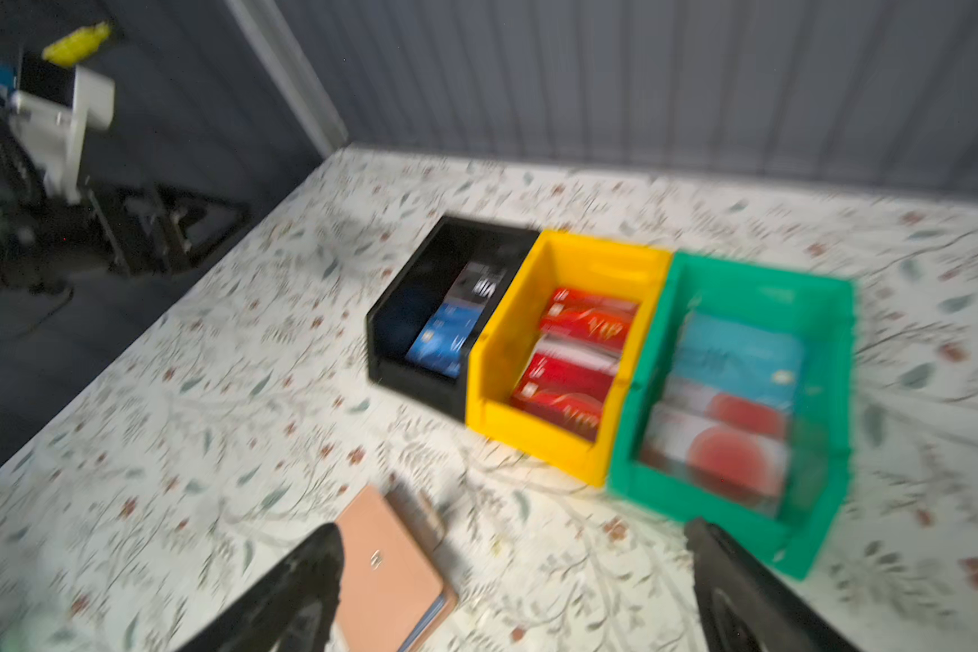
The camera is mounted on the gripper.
Q1. Aligning with the peach-pink card holder at (386,579). Lateral correction? Vertical correction? Answer in inches. A rough figure will do.
A1. left 4 inches, then down 7 inches

Q2. how far forward must the claw go to be level with the red circle at (719,450)
Answer in inches. A rough figure will do.
A2. 6 inches

Q3. Is the target, the red circle at (719,450), left or right of where the fingers are?
A3. right

Q4. Quick check: fingertips to the peach-pink card holder at (386,579), along the approach axis, how far? Answer in inches. A rough figure will do.
A4. 4 inches

